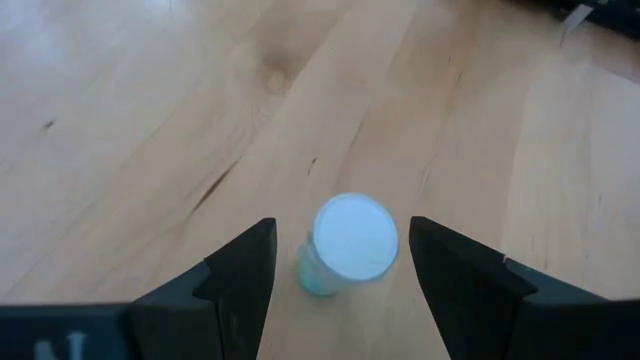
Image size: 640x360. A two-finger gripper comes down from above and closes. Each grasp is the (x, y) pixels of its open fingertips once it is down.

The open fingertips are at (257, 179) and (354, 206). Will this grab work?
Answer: No

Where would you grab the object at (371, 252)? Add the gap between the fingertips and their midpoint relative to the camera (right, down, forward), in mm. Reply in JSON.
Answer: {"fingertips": [[289, 217], [389, 304]], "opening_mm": 50, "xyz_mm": [7, 31, 123]}

